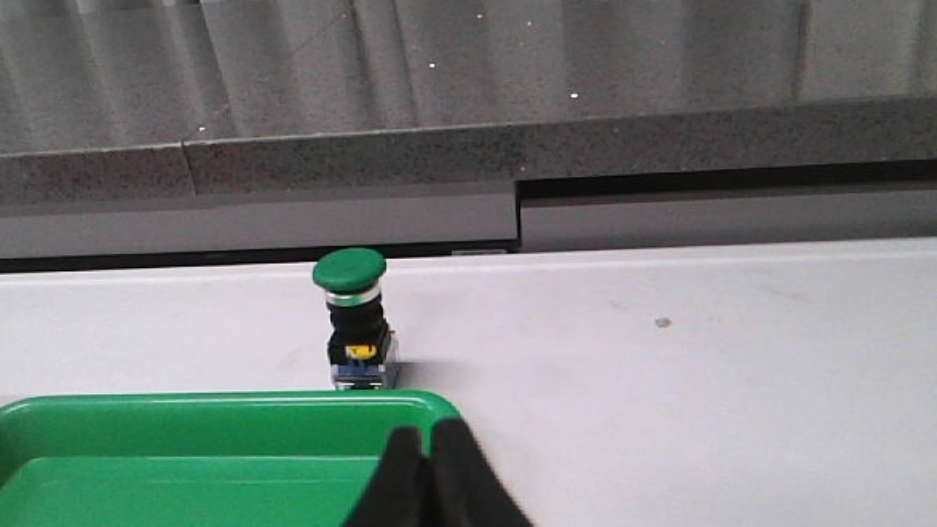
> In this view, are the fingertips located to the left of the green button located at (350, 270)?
No
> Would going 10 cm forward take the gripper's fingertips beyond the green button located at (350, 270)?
No
